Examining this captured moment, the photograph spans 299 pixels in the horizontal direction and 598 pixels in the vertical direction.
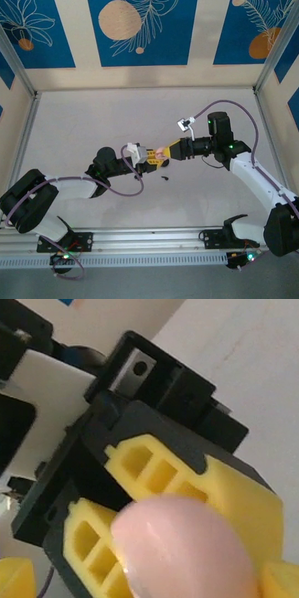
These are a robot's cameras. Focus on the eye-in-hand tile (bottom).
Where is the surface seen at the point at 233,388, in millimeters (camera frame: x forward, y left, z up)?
(498, -96, 70)

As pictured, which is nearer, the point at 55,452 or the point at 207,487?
the point at 207,487

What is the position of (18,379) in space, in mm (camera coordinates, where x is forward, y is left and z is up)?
(160, 49, 26)

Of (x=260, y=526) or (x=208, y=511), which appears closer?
(x=208, y=511)

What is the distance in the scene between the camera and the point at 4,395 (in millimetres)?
137

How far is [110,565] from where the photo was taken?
14.1 cm

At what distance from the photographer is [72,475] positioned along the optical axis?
16.7 centimetres

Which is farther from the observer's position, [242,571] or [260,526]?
[260,526]

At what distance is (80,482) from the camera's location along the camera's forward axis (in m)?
0.17

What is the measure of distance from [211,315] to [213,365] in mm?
103

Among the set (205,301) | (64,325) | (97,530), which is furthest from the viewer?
(64,325)

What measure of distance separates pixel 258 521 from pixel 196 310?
0.57 meters

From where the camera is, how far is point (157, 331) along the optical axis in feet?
2.56

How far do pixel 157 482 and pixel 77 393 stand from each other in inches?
2.38

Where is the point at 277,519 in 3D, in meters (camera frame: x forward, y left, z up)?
(0.130, -0.038, -0.021)

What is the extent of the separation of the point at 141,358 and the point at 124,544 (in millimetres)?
89

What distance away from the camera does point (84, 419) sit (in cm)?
16.4

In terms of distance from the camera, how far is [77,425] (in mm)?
167

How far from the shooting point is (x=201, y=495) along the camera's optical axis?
126 mm

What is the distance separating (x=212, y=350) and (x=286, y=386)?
0.15 m

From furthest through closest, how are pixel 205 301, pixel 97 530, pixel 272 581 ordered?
1. pixel 205 301
2. pixel 97 530
3. pixel 272 581

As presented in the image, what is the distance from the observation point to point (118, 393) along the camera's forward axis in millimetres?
172

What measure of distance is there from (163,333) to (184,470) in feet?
1.95
